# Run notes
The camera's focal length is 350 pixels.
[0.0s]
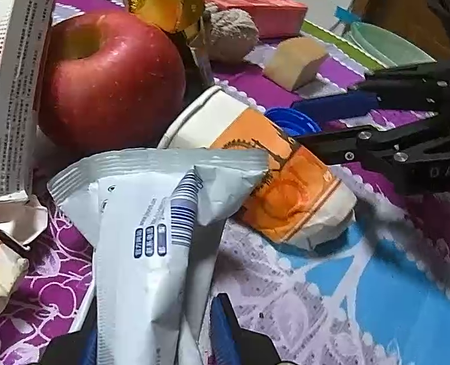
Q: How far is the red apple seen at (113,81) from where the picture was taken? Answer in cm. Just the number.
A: 13.0
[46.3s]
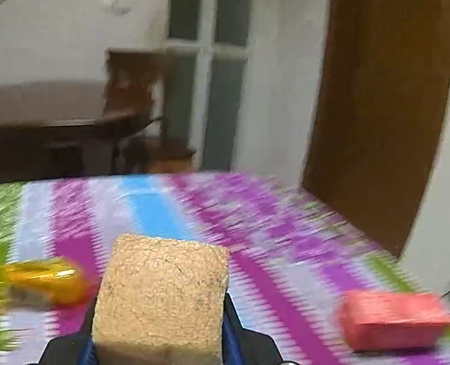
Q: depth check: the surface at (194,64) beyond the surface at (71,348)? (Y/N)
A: Y
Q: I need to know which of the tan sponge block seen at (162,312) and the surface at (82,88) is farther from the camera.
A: surface at (82,88)
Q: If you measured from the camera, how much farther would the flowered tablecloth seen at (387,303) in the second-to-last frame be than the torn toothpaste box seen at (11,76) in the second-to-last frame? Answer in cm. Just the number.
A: 4.6
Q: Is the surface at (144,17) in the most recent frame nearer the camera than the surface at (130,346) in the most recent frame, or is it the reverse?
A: surface at (130,346) in the most recent frame
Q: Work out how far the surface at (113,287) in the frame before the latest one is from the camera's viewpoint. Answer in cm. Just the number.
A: 8.6
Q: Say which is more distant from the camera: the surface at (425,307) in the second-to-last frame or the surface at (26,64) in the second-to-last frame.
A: surface at (425,307) in the second-to-last frame
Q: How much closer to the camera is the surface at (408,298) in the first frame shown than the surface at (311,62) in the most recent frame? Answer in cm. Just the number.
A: 201.7
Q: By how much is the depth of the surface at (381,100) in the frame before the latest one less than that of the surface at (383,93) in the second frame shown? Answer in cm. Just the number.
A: 172.4
